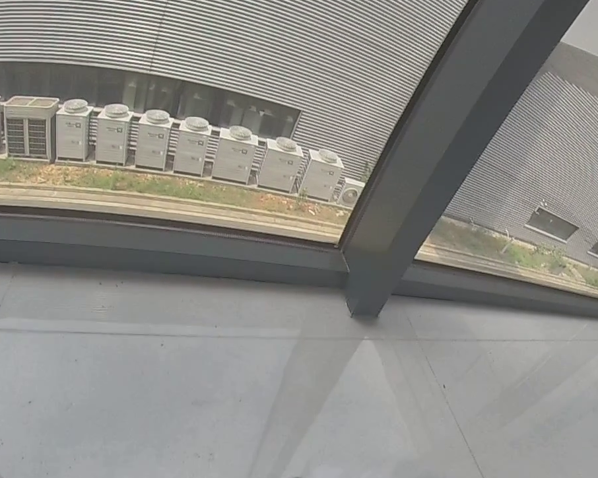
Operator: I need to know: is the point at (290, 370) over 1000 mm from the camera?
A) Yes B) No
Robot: B
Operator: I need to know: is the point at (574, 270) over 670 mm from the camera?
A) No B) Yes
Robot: B
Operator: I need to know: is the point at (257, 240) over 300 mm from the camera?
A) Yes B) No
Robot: A
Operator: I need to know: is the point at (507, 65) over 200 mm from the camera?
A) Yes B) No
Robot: A
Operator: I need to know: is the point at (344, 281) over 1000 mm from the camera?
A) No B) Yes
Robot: A
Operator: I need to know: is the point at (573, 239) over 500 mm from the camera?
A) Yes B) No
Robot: A
